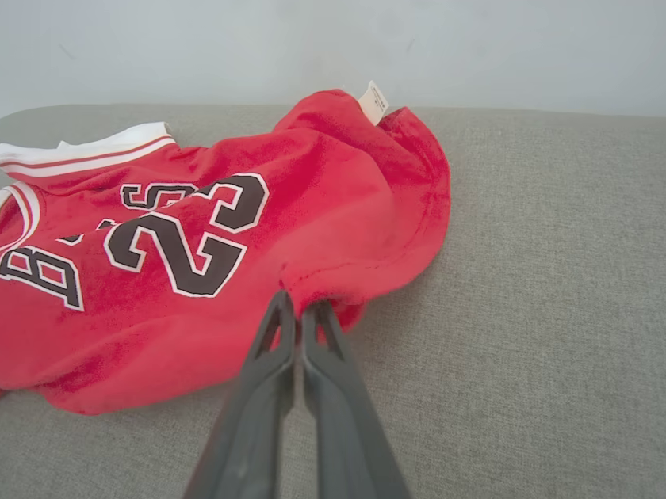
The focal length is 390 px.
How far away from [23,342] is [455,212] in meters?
0.27

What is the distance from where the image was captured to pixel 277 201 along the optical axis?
24.1 centimetres

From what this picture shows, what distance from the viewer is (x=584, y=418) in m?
0.17

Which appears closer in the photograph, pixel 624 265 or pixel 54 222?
pixel 624 265

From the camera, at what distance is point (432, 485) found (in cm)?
16.4

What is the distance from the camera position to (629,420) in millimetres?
171

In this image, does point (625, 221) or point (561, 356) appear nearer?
point (561, 356)

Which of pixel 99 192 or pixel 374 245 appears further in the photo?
pixel 99 192

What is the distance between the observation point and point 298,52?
48.5cm

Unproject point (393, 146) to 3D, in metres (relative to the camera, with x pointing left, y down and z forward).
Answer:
(-0.041, -0.069, 0.268)

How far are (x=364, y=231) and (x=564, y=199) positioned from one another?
0.15 meters

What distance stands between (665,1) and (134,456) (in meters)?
0.54

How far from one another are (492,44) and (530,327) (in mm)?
351

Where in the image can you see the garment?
(314, 238)

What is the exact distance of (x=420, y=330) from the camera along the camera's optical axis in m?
0.21

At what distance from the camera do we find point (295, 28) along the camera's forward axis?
1.537 ft

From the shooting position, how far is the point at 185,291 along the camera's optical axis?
21.2 cm

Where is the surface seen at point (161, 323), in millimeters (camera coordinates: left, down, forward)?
(88, 38, 197)
